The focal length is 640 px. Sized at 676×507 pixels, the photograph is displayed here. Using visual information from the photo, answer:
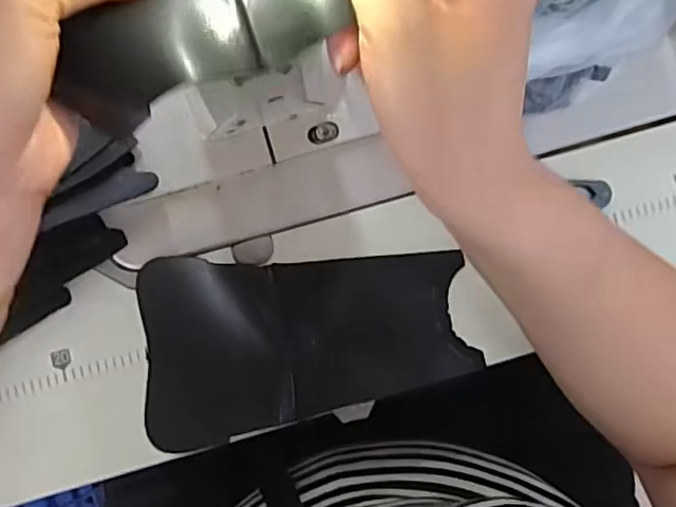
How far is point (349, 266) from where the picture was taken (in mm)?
391

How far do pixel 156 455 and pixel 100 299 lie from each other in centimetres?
9.9

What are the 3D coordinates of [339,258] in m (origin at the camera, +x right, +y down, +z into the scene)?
(0.001, 0.003, 0.391)

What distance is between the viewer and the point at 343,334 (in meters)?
0.38

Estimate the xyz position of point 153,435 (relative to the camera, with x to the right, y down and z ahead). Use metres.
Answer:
(-0.109, 0.108, 0.375)

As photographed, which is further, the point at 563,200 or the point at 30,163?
the point at 563,200

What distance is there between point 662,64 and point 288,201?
249mm

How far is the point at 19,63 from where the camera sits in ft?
0.59

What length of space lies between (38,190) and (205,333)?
185mm

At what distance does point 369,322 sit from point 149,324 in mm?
133

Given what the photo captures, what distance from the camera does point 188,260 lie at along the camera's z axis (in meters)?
0.38

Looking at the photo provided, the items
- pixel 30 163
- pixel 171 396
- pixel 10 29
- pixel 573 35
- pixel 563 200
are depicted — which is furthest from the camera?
pixel 171 396

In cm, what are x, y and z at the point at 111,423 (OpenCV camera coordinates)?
(-13.5, 10.1, 37.9)

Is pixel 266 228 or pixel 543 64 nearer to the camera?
pixel 543 64

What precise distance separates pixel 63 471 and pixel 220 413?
9.9 cm

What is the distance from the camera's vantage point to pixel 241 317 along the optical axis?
1.257ft

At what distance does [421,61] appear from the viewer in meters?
0.20

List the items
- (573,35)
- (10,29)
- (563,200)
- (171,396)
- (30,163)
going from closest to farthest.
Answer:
(10,29)
(30,163)
(563,200)
(573,35)
(171,396)

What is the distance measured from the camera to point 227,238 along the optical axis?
0.40m

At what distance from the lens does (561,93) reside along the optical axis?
0.39 metres

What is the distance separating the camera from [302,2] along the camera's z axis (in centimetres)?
21.5

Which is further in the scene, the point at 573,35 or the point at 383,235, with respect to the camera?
the point at 383,235

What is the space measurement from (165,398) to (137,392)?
0.02 metres
